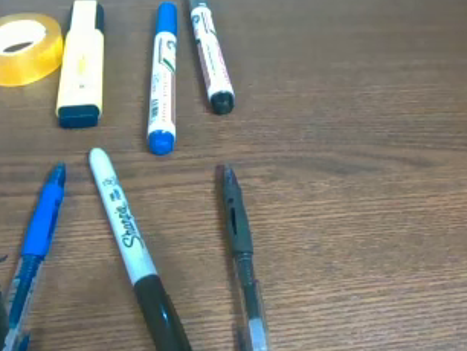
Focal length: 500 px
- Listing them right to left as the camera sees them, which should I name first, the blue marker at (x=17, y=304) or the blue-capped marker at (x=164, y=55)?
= the blue-capped marker
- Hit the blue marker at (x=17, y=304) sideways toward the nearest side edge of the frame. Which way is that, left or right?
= left
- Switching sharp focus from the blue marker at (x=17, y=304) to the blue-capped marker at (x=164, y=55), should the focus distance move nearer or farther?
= farther
